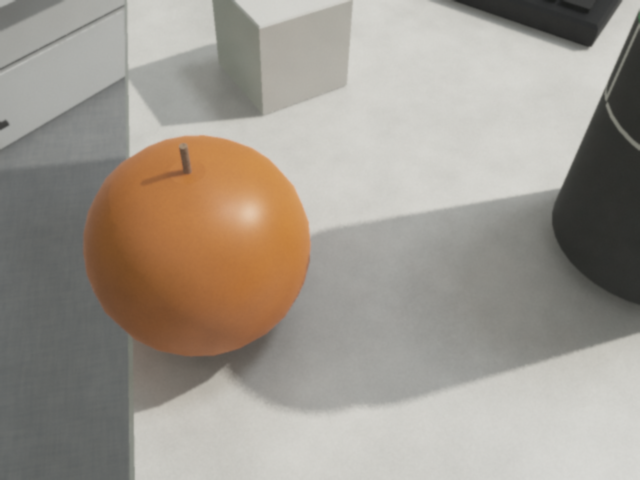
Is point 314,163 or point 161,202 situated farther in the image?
point 314,163

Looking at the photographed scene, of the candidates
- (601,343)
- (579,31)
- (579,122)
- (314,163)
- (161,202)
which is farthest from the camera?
(579,31)

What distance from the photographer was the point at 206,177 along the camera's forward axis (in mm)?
195

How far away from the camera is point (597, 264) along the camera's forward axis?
0.246 meters

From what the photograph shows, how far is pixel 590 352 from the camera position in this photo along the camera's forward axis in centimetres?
23.9

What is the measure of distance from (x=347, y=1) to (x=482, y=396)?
0.183 metres

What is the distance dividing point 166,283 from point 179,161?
38 mm

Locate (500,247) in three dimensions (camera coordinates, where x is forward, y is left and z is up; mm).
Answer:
(270, -74, -3)

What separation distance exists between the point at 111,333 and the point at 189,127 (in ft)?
2.283

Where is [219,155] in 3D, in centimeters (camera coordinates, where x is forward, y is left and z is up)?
(20.3, 3.1, 2.6)

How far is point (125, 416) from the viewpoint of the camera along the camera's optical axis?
860mm

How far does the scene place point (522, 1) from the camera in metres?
0.369

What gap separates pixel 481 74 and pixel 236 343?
0.214 meters

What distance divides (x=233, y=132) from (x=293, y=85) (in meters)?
0.037

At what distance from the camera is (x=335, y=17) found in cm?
30.2

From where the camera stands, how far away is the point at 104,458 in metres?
0.824

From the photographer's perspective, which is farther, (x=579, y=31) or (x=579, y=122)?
(x=579, y=31)

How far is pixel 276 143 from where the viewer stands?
30.7 cm

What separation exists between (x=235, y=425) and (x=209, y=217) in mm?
74

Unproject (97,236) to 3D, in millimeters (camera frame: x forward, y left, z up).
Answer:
(196, 66, 1)

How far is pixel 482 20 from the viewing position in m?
0.380

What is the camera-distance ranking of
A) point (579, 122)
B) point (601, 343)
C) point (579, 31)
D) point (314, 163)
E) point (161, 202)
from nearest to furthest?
point (161, 202) < point (601, 343) < point (314, 163) < point (579, 122) < point (579, 31)

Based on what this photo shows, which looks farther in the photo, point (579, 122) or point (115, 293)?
point (579, 122)
